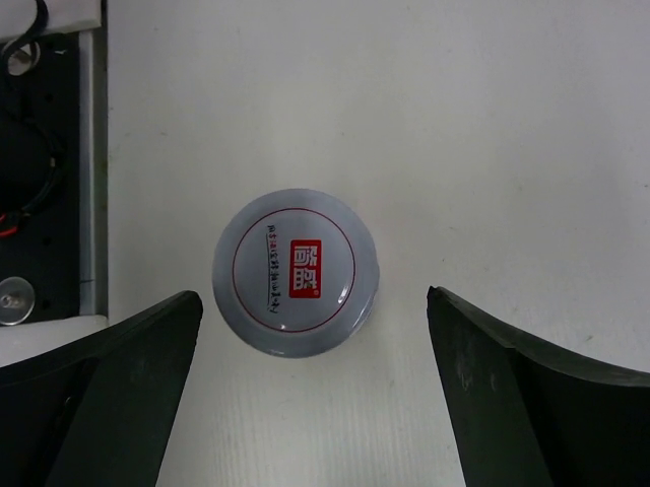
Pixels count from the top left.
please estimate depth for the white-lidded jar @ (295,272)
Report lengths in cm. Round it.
roughly 14cm

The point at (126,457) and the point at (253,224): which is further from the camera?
the point at (253,224)

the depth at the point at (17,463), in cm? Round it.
roughly 6cm

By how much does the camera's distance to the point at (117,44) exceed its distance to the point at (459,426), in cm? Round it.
roughly 17cm

